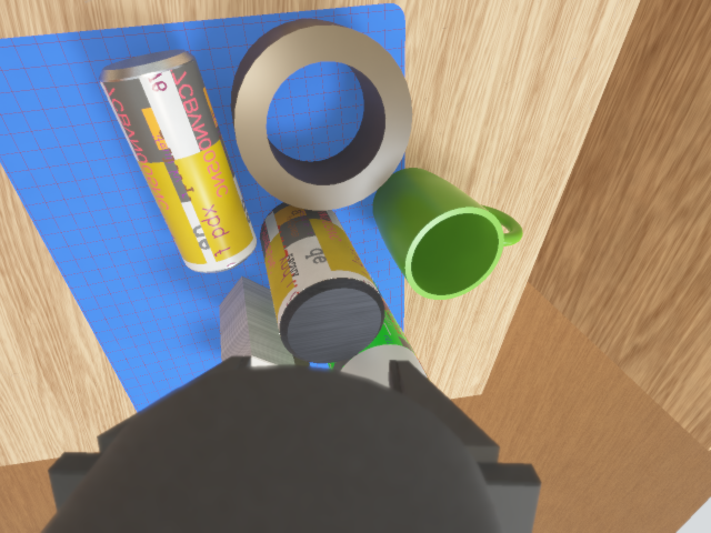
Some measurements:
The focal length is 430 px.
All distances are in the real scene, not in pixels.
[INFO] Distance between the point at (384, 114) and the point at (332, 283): 11.5 cm
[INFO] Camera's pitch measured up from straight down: 37 deg
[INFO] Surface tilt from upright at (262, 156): 90 deg
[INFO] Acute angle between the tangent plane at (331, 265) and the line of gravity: 0 deg
